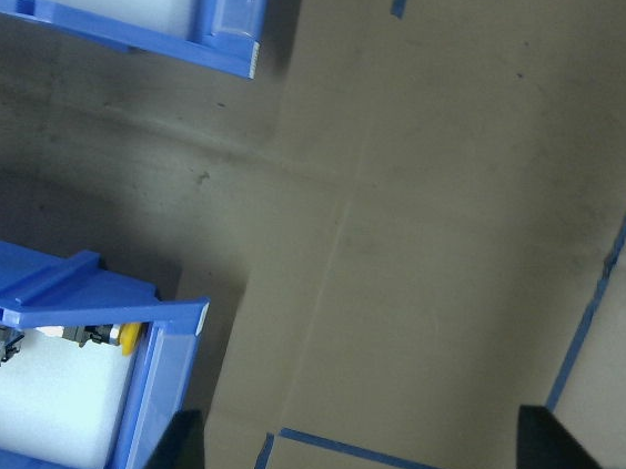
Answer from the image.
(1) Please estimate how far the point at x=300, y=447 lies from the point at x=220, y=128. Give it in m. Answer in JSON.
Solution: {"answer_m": 0.302}
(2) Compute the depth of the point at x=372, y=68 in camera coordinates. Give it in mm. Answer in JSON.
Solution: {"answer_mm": 411}
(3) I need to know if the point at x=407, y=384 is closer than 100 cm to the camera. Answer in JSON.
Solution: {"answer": true}
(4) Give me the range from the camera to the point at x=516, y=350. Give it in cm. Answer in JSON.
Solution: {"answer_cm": 46.0}
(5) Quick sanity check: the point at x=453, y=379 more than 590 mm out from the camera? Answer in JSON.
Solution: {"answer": false}
